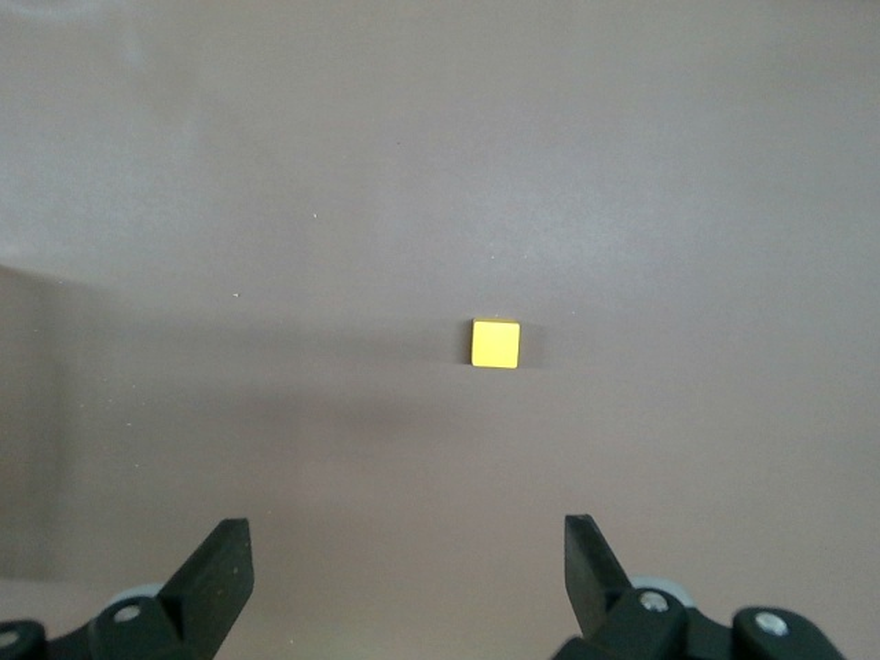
The fingertips would draw even with the block near (495, 343) after a forward move of 42.8cm.
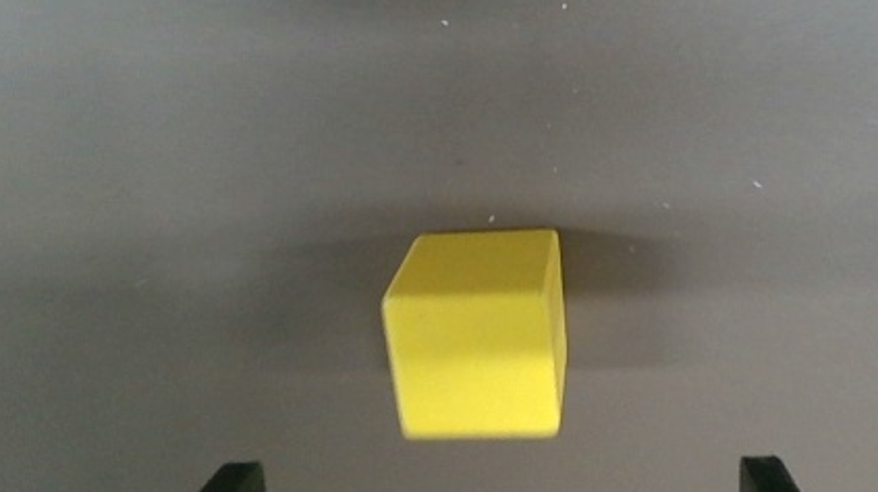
The fingertips would draw even with the block after a forward move of 8.1cm.
